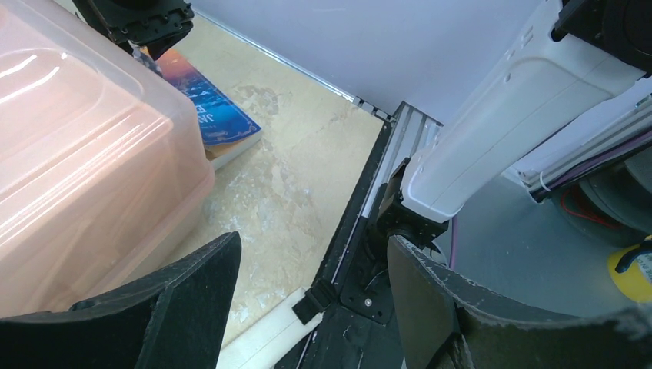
### Suppose you drive the end effector forward by 0.2m. Would you still come up short of the black strap located at [320, 296]? Answer yes or no.
no

### gripper to the translucent pink box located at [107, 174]: go left or go right?
left

### Work out how far left or right the book is from the claw.
0.128m to the left

### In the direction the fingers point, how far is the translucent pink box ahead of the jaws?
0.059m

